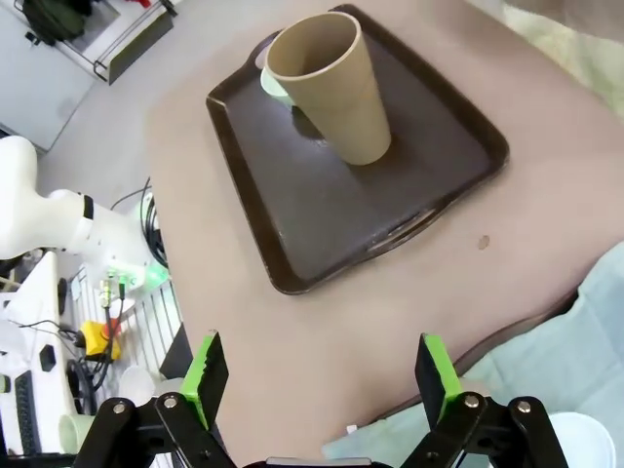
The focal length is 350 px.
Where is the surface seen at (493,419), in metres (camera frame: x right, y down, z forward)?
(0.056, 0.054, 0.089)

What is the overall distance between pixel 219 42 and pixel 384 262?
2.534m

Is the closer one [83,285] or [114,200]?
[83,285]

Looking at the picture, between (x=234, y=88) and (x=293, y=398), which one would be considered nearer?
(x=293, y=398)

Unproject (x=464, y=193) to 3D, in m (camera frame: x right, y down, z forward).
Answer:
(0.153, -0.050, 0.332)

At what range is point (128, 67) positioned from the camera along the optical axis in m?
2.861

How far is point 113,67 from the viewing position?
9.917 feet

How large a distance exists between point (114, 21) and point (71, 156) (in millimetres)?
1482

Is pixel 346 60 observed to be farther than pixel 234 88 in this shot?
No

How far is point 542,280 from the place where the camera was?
0.283m

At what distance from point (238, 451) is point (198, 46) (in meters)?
2.815

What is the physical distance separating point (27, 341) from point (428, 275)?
3.487ft

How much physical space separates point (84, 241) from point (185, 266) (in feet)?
0.881

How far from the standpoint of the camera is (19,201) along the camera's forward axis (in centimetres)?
42.1

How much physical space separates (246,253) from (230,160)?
130mm

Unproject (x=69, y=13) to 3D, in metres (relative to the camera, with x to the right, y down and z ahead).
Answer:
(-2.389, -2.261, 2.308)

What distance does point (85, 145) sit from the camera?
2689 mm

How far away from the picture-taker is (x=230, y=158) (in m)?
0.460

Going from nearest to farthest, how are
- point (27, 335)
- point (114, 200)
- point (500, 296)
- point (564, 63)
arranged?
point (500, 296) → point (564, 63) → point (27, 335) → point (114, 200)

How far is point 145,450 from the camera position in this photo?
0.313ft

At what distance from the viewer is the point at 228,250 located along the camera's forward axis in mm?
443

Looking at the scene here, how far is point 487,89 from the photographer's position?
1.187ft

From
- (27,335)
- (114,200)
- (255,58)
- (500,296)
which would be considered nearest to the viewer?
(500,296)
